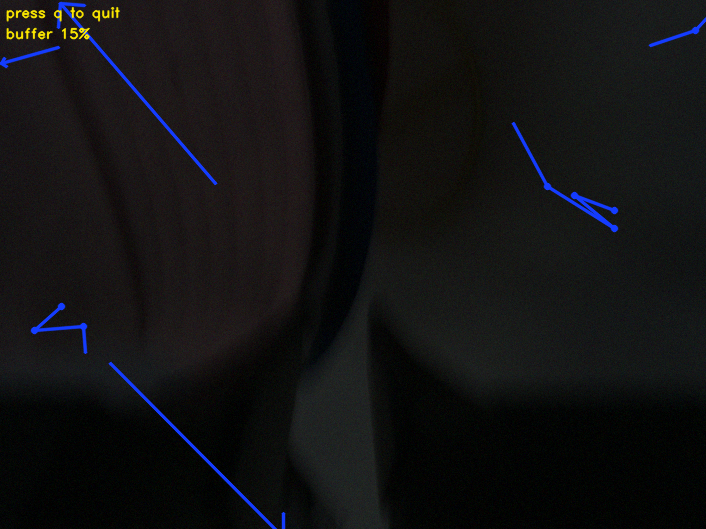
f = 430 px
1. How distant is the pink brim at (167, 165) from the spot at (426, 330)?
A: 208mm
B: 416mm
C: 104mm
A: 208mm
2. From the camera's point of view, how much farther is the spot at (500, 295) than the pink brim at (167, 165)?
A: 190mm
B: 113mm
B: 113mm
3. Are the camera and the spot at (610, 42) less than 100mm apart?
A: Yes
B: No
B: No
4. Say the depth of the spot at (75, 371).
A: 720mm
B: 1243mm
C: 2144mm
A: 720mm
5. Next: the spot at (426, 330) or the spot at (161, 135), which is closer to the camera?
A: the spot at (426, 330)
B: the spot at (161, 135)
B: the spot at (161, 135)
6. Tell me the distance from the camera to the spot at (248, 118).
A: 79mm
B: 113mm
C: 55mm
B: 113mm
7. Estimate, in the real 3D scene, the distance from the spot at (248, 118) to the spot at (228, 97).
7mm
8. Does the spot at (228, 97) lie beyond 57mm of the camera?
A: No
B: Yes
B: Yes
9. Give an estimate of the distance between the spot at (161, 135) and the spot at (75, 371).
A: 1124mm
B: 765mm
B: 765mm
